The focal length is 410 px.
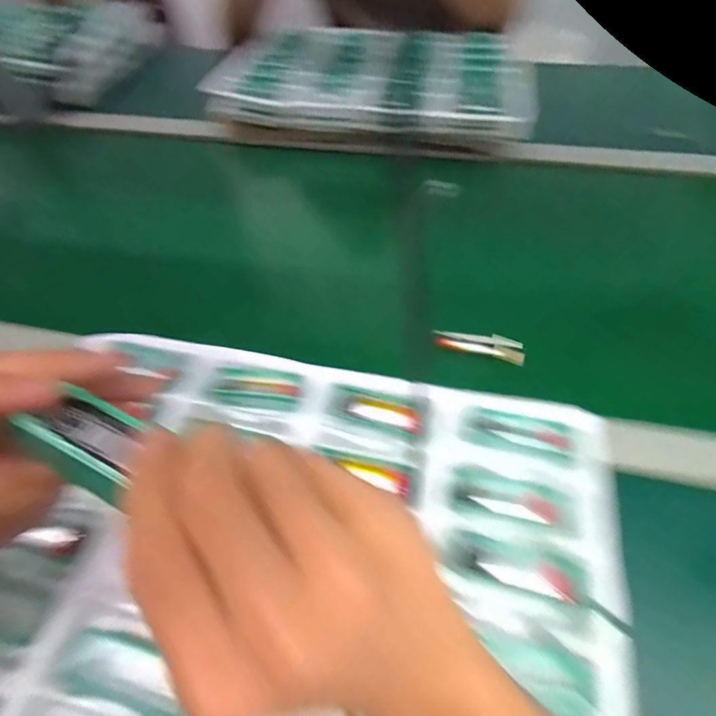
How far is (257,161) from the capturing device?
670 millimetres

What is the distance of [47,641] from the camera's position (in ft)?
0.827

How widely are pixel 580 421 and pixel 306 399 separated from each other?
0.736ft

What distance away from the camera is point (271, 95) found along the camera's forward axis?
59.6cm

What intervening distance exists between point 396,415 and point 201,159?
0.581m

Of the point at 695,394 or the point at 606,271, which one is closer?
the point at 606,271

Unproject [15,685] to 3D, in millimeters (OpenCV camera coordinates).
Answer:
(-203, 194, 240)

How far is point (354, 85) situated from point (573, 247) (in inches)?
16.40

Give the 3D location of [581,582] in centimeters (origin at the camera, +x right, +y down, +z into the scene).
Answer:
(14.2, 14.3, 25.8)

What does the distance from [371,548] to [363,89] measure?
0.663 m

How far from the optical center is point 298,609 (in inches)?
4.30

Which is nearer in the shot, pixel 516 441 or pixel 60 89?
pixel 516 441

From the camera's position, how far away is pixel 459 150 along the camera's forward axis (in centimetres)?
60.6

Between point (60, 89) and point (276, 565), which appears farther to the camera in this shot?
point (60, 89)

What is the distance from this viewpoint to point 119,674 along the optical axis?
0.820 feet

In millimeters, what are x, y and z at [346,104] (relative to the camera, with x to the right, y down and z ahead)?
(-17, -381, 607)

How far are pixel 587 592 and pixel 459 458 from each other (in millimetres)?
116

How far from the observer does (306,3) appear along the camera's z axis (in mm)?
843

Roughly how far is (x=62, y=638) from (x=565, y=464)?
14.25 inches

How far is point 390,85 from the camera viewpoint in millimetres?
597

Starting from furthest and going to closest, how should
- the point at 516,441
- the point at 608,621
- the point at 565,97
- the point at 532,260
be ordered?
1. the point at 565,97
2. the point at 532,260
3. the point at 516,441
4. the point at 608,621

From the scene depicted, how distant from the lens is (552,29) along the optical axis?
4.797ft

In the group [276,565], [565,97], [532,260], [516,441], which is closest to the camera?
[276,565]
